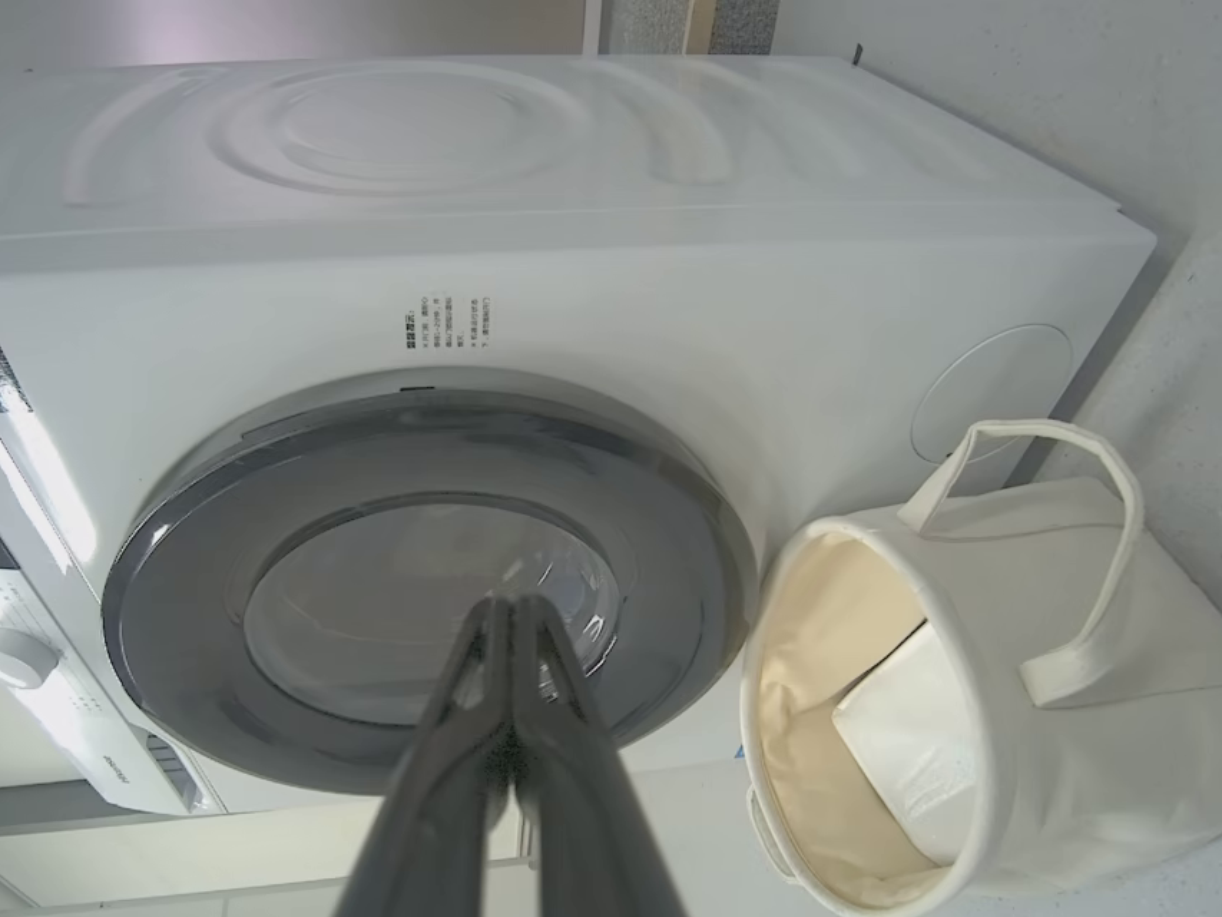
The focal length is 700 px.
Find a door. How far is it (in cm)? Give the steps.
Location: (175, 632)
Endpoints: (109, 650), (736, 518)
Size in pixels = √((736 − 109)² + (650 − 518)²) = 641 px
True size ≈ 43.8 cm
Distance from the camera = focal length × true size ÷ size in pixels = 700 × 43.8 ÷ 641 = 47.8 cm
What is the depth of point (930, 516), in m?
0.420
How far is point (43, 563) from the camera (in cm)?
47.5
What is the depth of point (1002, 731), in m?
0.339
